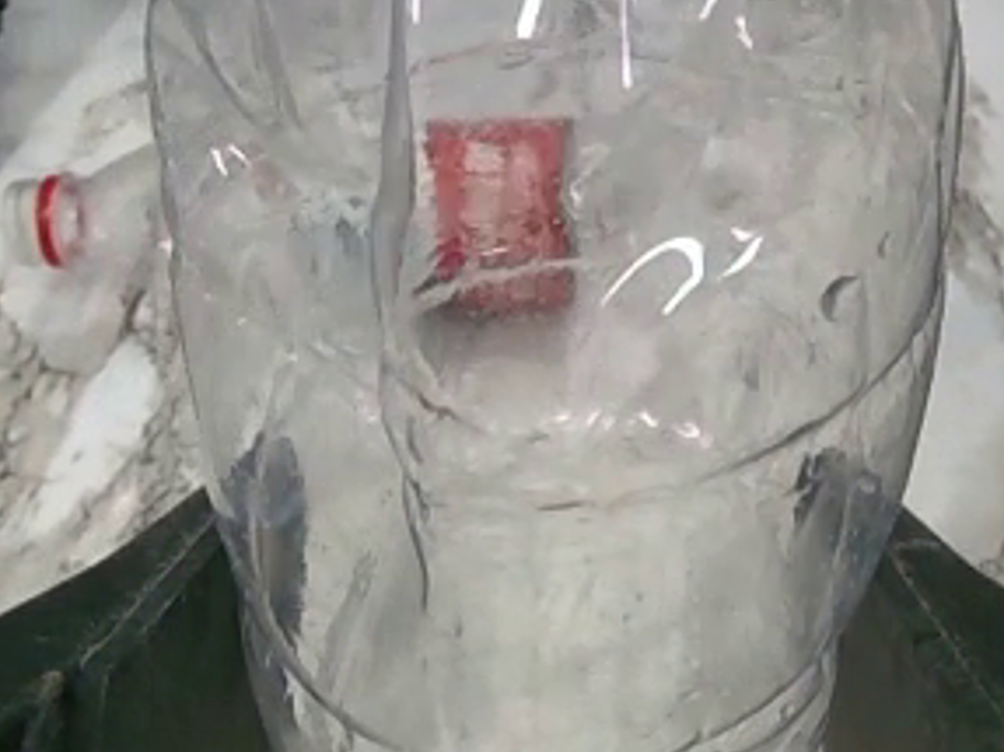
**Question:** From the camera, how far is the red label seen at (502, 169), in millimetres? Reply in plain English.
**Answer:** The distance between the lens and the red label seen at (502, 169) is 77 millimetres.

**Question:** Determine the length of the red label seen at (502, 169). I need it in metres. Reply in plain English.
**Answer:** In the real world, the longest dimension of the red label seen at (502, 169) is about 0.01 metres.

